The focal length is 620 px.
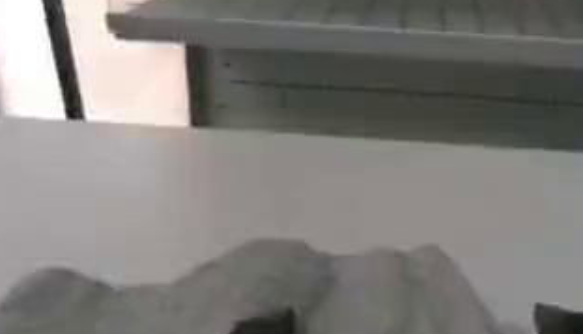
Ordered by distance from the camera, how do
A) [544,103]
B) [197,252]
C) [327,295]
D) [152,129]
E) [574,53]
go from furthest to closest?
[544,103] > [574,53] > [152,129] > [197,252] > [327,295]

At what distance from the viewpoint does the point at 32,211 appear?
310 mm

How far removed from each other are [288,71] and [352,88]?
13.2 centimetres

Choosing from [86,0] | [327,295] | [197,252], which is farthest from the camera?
[86,0]

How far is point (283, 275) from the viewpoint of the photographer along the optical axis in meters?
0.245

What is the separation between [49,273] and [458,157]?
21.4cm

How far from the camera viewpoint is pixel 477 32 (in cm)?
84.7

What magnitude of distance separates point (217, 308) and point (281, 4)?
0.814 meters

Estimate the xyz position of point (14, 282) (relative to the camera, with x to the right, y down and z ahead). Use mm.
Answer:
(-105, 45, 259)

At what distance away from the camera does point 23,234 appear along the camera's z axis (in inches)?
11.46

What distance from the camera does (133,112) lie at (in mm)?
1682

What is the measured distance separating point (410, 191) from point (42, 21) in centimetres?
155.3

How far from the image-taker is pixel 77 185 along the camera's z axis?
33.3cm

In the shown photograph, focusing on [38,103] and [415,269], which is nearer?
[415,269]

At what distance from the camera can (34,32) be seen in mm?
1690

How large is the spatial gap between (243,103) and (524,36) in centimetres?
65.7

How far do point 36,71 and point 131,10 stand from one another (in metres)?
0.872

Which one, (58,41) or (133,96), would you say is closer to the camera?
(58,41)

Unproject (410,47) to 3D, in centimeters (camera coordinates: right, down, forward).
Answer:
(16.7, -16.6, 85.6)

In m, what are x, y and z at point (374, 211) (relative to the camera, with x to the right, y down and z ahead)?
(0.041, 0.022, 0.296)

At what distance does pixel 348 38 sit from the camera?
875mm

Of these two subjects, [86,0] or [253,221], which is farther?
[86,0]

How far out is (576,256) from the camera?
0.826 ft
